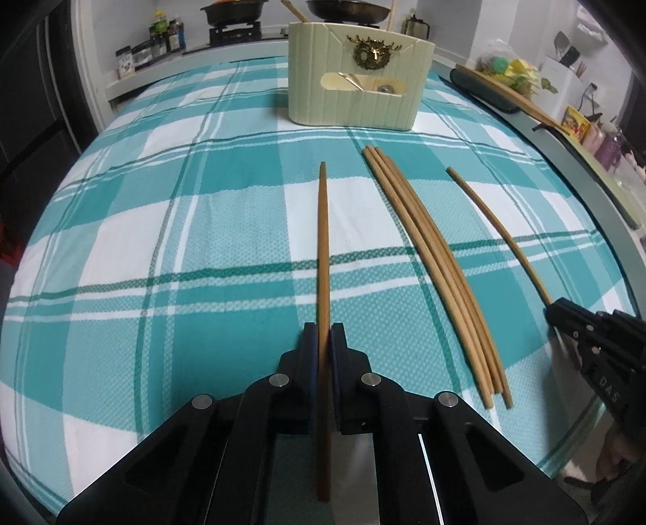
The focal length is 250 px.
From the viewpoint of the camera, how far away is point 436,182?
20.6 centimetres

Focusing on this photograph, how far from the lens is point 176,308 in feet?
0.41

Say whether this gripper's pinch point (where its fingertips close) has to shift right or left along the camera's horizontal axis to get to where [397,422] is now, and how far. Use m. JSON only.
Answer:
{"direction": "right", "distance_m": 0.021}

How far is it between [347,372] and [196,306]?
9.3 centimetres

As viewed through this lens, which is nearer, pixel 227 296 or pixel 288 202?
pixel 227 296

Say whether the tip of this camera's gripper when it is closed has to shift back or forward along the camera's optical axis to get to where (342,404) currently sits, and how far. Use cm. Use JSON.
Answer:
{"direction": "back", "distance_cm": 6.2}

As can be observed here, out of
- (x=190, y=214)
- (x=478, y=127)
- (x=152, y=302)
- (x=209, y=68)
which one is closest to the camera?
(x=152, y=302)

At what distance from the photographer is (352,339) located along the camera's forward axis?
0.12 metres

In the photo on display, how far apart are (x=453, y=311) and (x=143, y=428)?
188mm

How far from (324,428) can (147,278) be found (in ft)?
0.45

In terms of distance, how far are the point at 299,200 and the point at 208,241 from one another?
0.07 meters

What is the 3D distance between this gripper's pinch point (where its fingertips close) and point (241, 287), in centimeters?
5.1

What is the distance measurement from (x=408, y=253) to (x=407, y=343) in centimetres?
6.0

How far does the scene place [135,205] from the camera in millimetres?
171

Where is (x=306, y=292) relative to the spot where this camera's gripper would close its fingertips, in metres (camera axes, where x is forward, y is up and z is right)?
(0.007, 0.021, -0.008)

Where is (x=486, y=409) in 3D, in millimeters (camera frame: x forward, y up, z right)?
(101, -80, 94)

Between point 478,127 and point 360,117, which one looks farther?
point 478,127

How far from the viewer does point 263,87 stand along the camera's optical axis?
0.33 metres

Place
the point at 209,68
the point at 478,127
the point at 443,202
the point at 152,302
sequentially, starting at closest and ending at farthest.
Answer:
the point at 152,302, the point at 443,202, the point at 478,127, the point at 209,68

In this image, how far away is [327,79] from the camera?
202 mm

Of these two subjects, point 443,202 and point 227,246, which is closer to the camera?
point 227,246

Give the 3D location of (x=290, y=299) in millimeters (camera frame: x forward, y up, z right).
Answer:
(135, -17, -17)

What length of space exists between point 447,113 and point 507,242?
29.0cm

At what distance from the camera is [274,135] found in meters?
0.23

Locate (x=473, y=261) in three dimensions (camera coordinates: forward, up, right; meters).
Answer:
(0.159, 0.005, 0.112)

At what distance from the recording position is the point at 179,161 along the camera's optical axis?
0.20m

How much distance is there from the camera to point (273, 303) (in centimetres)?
13.3
